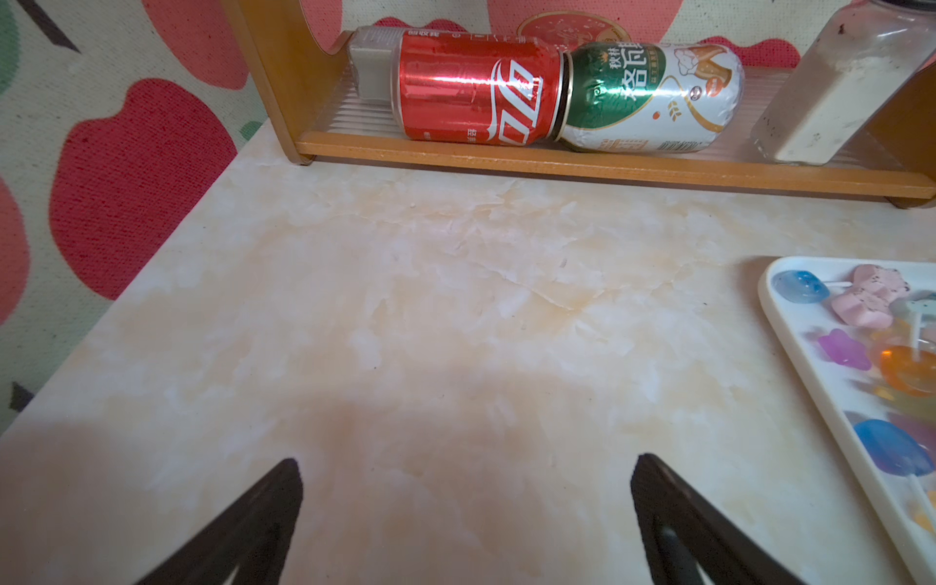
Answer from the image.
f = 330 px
I need to move sideways to line up with the white tray at pixel (840, 386), and the move is 194 millimeters right.
To bring the tool in line with the jar at pixel (846, 100), nudge it right.
The gripper's remaining advance to be level with the white tray at pixel (840, 386) is 65 millimeters.
Projected onto the approach axis, the distance from the fingertips to the jar at pixel (846, 100) comes to 176 millimeters.
